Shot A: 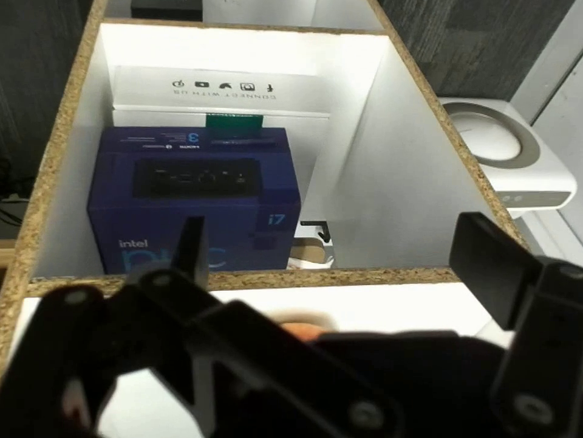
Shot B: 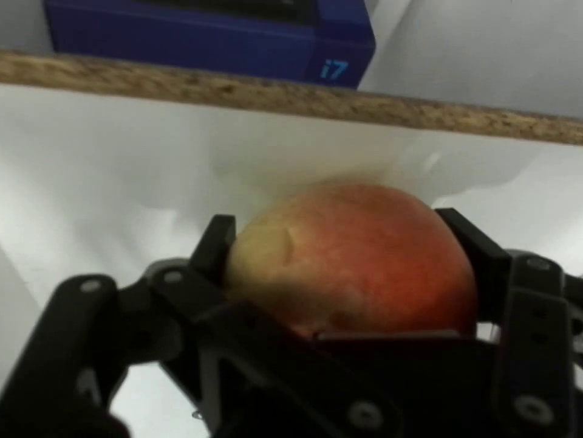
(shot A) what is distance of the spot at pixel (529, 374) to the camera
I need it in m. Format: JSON {"value_m": 0.079}
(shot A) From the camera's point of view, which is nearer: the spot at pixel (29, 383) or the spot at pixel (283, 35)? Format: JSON {"value": "spot at pixel (29, 383)"}
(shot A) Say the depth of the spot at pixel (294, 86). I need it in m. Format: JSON {"value_m": 0.497}
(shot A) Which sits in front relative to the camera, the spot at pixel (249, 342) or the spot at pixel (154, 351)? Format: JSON {"value": "spot at pixel (249, 342)"}
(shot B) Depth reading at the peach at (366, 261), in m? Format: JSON {"value_m": 0.115}
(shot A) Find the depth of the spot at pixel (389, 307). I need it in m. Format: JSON {"value_m": 0.296}
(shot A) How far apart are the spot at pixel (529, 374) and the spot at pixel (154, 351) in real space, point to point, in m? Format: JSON {"value_m": 0.078}
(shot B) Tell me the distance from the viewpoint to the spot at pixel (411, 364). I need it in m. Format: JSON {"value_m": 0.088}
